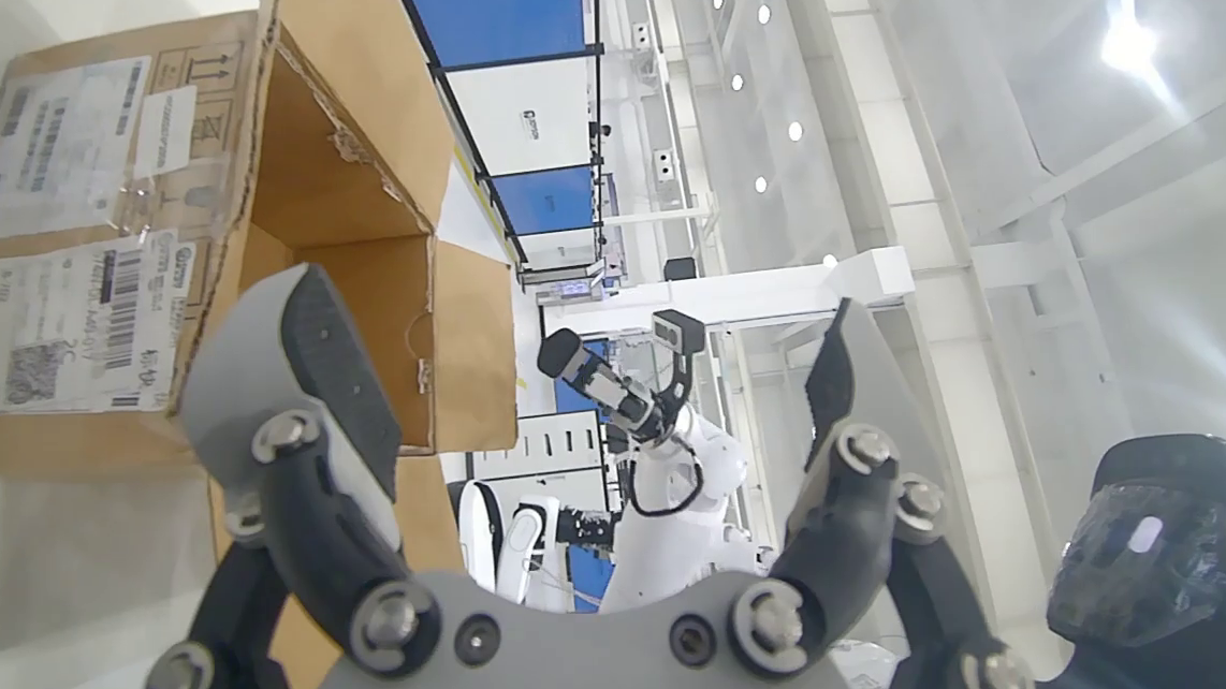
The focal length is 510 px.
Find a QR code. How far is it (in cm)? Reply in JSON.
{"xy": [33, 367], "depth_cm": 23.2}
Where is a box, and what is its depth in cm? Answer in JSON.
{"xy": [148, 171], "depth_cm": 24.7}
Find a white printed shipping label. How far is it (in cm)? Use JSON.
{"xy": [76, 327], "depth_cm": 23.5}
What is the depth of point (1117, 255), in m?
3.82
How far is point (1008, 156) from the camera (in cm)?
424.8
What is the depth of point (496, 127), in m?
3.77
